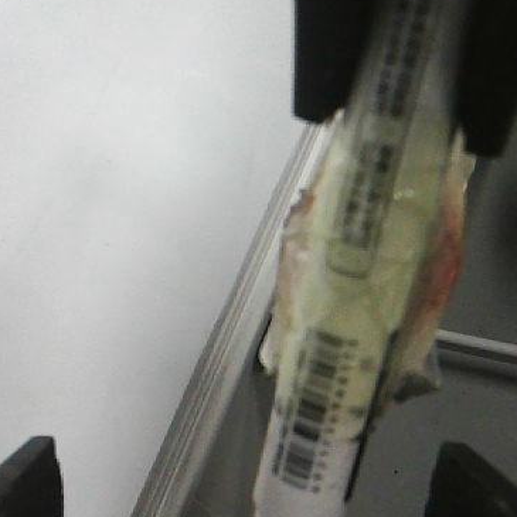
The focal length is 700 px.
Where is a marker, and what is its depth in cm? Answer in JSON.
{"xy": [368, 262], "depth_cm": 9.2}
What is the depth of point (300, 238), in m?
0.099
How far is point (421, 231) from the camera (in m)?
0.092
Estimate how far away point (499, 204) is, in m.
1.302
